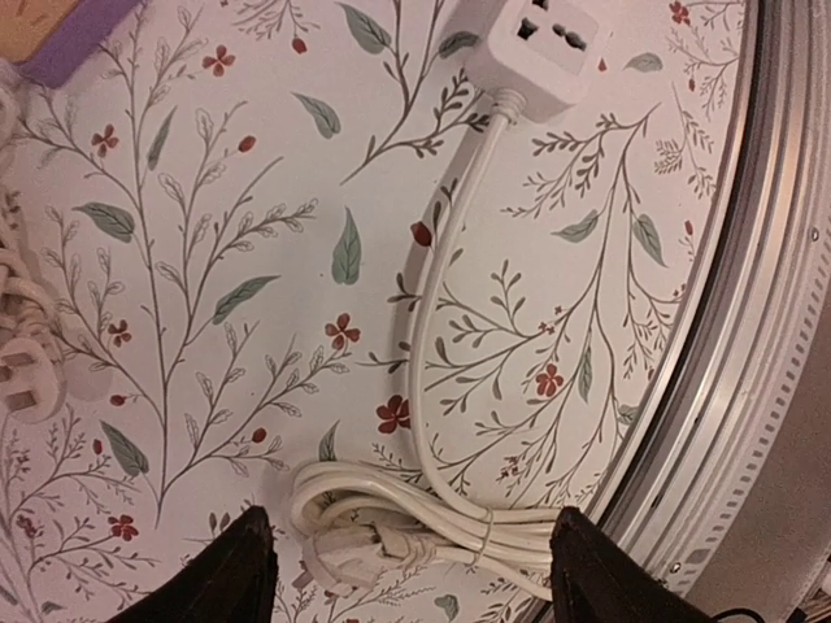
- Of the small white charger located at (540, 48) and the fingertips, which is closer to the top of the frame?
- The small white charger located at (540, 48)
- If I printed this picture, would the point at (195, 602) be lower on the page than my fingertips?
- Yes
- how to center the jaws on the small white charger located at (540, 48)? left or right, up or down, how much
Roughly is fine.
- Right 5 centimetres and up 12 centimetres
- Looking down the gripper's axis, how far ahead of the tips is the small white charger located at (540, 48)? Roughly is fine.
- 12 centimetres
